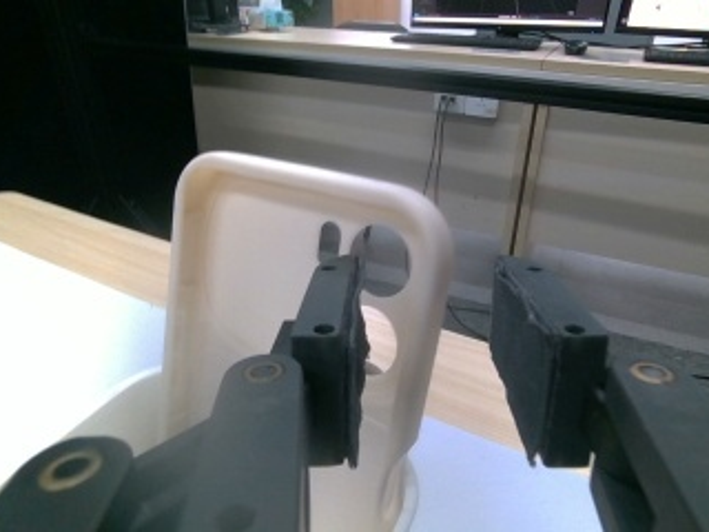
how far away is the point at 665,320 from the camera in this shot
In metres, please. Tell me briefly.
I'd say 1.29 metres.
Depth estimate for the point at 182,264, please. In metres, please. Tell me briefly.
0.14 metres.
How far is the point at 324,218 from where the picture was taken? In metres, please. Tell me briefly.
About 0.12 metres from the camera.
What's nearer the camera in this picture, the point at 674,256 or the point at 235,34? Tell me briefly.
The point at 674,256 is closer.
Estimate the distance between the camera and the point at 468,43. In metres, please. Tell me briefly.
It's about 1.32 metres away.
